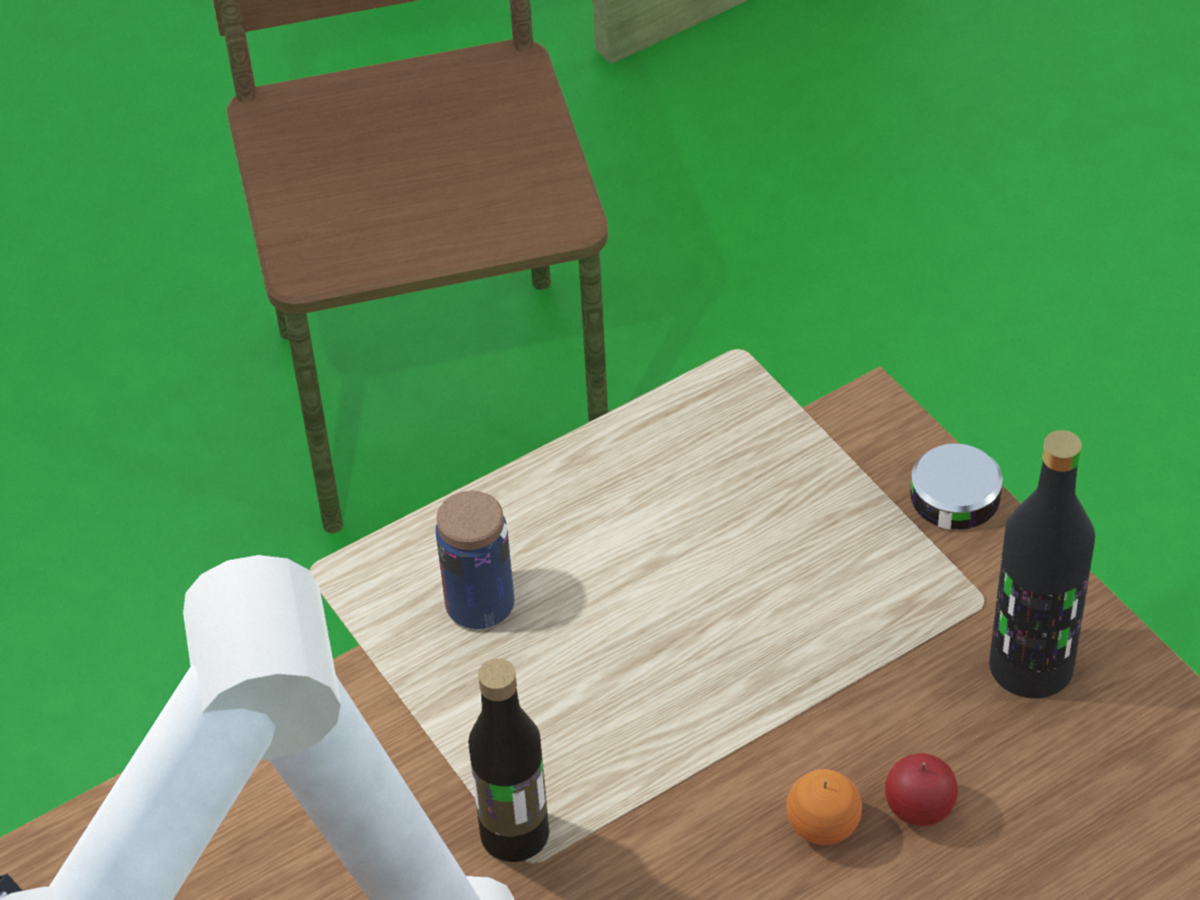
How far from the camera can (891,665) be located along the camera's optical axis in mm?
2396

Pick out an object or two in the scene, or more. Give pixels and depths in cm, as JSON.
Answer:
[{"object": "bottle", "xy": [1043, 579], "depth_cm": 223.9}, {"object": "can", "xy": [956, 486], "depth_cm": 248.6}]

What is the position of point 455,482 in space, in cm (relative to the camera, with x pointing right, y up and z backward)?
(-20.1, -4.5, -369.4)

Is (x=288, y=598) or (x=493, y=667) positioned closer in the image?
(x=288, y=598)

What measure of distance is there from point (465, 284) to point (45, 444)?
0.659 metres

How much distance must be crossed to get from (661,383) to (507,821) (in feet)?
5.374

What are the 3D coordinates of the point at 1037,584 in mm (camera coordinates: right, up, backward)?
(370, -114, -2246)

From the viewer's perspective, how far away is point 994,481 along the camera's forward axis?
2.488m

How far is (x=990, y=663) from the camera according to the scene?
7.820 ft

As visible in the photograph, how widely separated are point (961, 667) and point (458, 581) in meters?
0.460

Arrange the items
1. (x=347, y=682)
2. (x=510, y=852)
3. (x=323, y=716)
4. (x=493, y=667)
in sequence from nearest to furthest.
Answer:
1. (x=323, y=716)
2. (x=493, y=667)
3. (x=510, y=852)
4. (x=347, y=682)

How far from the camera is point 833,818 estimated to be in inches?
87.91

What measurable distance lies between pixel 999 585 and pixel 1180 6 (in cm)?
225.2

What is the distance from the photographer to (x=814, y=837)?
2244 millimetres

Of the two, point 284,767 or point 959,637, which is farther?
point 959,637

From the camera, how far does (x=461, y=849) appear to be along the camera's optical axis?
2284mm

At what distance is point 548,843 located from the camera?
2.282 metres

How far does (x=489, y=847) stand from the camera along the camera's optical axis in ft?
7.444
